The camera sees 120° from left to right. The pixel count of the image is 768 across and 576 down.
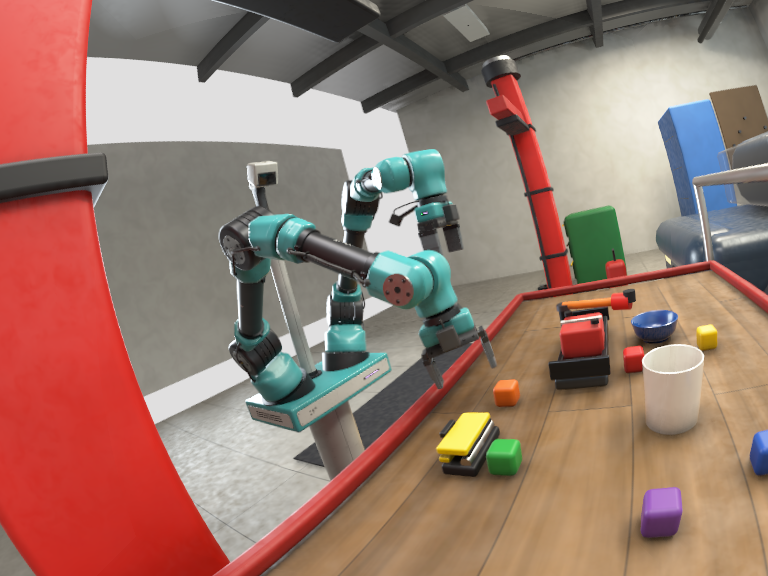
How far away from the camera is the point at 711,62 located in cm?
400.8

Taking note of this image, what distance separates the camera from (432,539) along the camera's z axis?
341mm

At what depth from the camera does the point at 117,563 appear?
31.1 cm

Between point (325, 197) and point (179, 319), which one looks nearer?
point (179, 319)

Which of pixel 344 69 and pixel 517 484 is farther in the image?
pixel 344 69

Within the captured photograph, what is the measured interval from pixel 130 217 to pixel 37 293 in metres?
6.350

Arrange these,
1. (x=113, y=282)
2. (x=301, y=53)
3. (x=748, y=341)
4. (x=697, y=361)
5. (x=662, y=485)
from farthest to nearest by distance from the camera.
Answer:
(x=113, y=282)
(x=301, y=53)
(x=748, y=341)
(x=697, y=361)
(x=662, y=485)

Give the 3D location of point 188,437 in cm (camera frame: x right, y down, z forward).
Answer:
(-187.8, 143.6, 298.5)

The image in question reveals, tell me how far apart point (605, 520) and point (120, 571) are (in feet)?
2.031

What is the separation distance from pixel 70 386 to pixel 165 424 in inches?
157.76

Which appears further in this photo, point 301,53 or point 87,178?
point 301,53

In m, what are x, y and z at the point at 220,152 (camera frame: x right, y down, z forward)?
(-3.445, -2.855, 6.859)

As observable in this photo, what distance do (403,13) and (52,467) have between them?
551.6cm

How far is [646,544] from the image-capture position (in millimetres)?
222

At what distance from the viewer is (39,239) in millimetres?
324

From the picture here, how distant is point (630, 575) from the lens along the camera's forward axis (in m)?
0.199

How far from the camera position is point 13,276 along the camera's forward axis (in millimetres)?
291

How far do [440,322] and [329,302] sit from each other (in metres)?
0.806

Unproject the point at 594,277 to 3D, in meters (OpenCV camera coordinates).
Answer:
(2.703, -0.135, 4.188)

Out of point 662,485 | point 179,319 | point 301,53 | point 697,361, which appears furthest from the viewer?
point 179,319

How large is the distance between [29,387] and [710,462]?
816 mm

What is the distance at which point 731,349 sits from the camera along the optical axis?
451 millimetres

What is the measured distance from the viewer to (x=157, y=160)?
566.0cm
